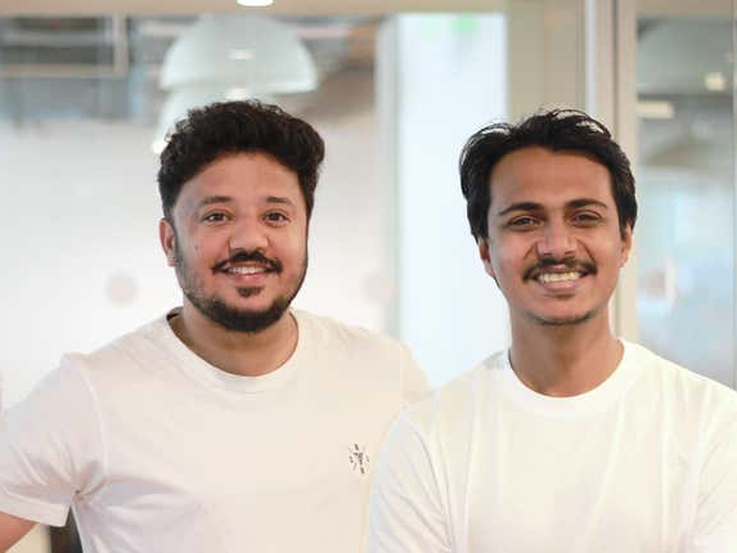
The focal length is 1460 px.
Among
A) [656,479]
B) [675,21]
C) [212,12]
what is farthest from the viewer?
[212,12]

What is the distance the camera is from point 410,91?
15.9 ft

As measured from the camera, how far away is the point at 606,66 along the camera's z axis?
3.53m

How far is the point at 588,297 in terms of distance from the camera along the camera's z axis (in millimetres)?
2021

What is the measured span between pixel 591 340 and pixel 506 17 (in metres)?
2.24

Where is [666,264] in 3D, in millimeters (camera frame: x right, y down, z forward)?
(695, -28, 3388)

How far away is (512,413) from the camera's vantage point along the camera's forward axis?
6.74ft

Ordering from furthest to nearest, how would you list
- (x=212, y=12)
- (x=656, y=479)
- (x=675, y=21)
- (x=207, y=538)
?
(x=212, y=12) > (x=675, y=21) > (x=207, y=538) > (x=656, y=479)

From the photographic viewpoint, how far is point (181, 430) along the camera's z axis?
243 centimetres

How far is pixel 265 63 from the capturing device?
4.41m

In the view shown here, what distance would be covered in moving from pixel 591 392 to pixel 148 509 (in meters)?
0.80

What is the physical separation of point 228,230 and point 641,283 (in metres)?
1.39

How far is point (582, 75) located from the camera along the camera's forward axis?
3.69 m

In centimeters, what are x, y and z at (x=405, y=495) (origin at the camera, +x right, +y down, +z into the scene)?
(5, 31, 205)

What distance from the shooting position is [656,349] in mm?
3429

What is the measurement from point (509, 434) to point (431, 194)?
9.37 ft

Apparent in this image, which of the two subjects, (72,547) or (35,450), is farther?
(72,547)

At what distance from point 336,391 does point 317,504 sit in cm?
21

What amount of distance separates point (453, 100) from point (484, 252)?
2858mm

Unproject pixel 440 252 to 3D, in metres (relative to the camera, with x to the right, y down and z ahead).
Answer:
(0.25, -0.08, 5.01)

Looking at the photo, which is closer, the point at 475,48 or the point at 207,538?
the point at 207,538

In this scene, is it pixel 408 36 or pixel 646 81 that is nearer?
pixel 646 81

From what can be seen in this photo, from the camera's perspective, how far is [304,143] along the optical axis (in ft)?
8.42
